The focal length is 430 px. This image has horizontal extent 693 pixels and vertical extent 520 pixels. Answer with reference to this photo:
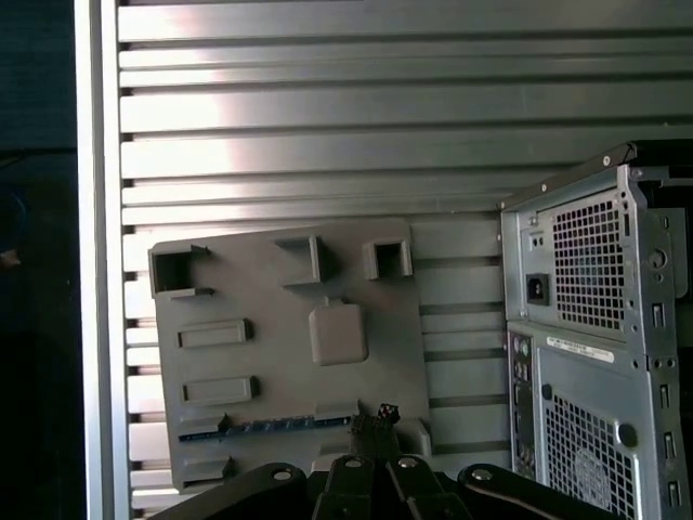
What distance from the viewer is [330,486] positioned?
0.096 meters

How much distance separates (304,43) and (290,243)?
17.7 centimetres

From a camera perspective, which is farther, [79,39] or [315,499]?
[79,39]

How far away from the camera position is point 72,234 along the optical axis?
115.5 centimetres

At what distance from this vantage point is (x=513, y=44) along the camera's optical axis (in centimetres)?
37.3

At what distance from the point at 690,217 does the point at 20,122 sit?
149.1 centimetres

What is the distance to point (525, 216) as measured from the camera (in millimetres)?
343

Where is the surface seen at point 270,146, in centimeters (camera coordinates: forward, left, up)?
(36.5, 6.4, 10.1)

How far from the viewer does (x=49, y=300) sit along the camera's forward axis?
1.152 m

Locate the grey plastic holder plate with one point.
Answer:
(276, 348)

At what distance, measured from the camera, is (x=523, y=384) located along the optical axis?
331 mm

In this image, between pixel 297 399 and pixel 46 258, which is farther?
pixel 46 258

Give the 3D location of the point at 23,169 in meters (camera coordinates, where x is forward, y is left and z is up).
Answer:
(1.164, 0.883, 0.264)

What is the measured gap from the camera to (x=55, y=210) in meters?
1.158

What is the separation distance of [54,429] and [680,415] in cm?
137.7

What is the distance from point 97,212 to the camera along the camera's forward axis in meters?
0.361

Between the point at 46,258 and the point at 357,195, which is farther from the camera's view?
the point at 46,258

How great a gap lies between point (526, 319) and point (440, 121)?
0.181 metres
